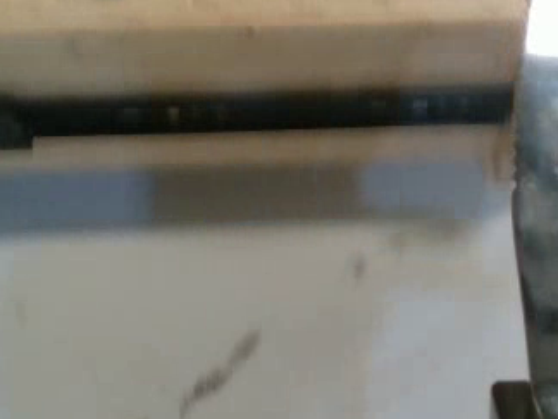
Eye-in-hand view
Tell me: the surface at [64, 393] or the surface at [550, 240], which is nearer the camera?

The surface at [550, 240].

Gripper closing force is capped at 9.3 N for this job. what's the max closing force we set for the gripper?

It's capped at 9.3 N.

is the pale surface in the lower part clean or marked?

It's marked, with a brownish streak and a few fainter smudges.

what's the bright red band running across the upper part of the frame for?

That band is black or very dark, not red, and its purpose isn't clear from this view.

Which is farther out, the surface at [121, 237] or the point @ [557, 204]?

The surface at [121, 237].

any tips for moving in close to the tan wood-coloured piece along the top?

Approach slowly and keep contact light, since the view is too blurry to judge its edges well.

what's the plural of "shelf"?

The plural is "shelves".

